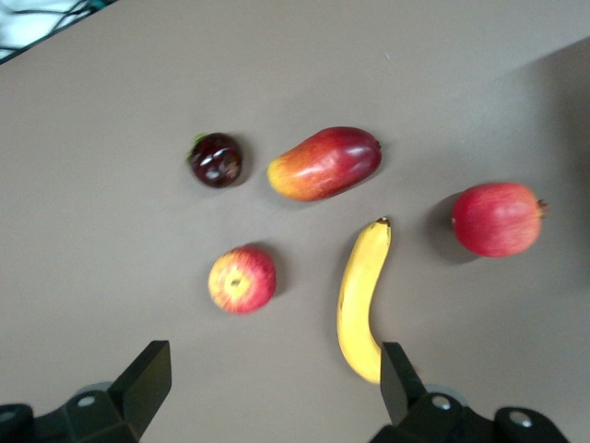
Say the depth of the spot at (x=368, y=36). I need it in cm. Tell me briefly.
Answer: It's 39.7 centimetres away.
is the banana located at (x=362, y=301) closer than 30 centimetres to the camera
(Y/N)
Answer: N
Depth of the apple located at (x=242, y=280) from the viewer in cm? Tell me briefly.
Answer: Somewhere near 37.5 centimetres.
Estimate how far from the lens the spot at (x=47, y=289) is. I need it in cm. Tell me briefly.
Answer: It's roughly 47.2 centimetres from the lens.
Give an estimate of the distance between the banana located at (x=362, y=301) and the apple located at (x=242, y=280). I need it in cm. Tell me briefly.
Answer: About 13.1 centimetres.
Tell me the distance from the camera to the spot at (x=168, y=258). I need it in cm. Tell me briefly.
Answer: Its depth is about 44.9 centimetres.
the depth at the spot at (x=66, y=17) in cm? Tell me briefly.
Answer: 44.2 centimetres or so.
